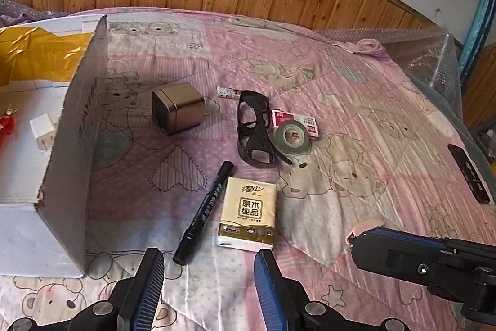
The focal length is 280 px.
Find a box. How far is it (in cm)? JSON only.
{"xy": [247, 227], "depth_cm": 25.7}
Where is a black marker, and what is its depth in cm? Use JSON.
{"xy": [189, 241], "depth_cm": 25.7}
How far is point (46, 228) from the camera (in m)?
0.148
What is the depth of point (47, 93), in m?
0.370
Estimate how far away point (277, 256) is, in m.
0.270
